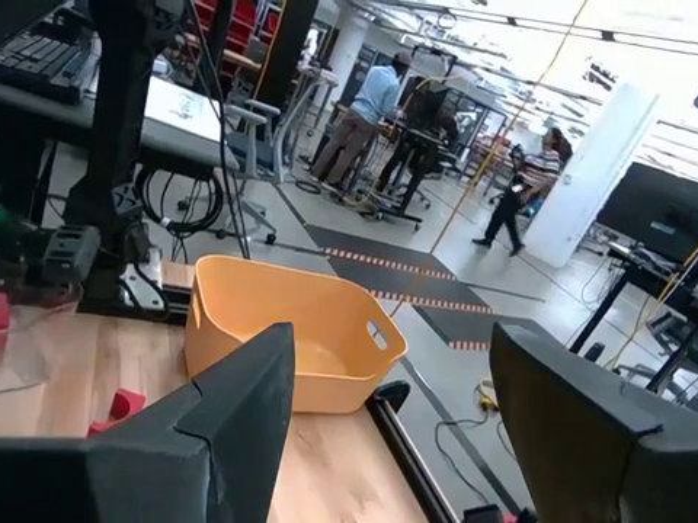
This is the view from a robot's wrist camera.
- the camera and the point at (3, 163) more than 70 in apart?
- no
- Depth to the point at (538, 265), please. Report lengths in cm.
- about 565.3 cm
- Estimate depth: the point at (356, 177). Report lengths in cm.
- about 508.7 cm
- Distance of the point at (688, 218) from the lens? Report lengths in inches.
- about 99.3 in
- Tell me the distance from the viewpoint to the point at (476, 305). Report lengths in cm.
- about 406.0 cm
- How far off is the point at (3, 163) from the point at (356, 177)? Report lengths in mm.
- about 4380 mm
